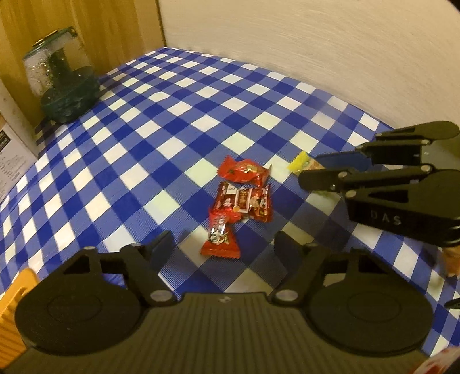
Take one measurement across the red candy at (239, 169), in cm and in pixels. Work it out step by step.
Physical span ≈ 4.6 cm
Edges: (220, 166), (268, 176)
Apparent span = √((268 - 220)² + (176 - 166)²) = 49 px
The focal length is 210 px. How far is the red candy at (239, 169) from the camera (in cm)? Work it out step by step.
Distance from the camera = focal length · physical span / apparent span = 210 · 4.6 / 49 = 19.7 cm
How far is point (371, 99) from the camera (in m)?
0.246
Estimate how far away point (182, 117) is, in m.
0.275
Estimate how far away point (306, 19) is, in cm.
23.0
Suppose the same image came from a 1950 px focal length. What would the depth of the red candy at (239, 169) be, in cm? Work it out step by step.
Distance from the camera = focal length · physical span / apparent span = 1950 · 4.6 / 49 = 183.1 cm
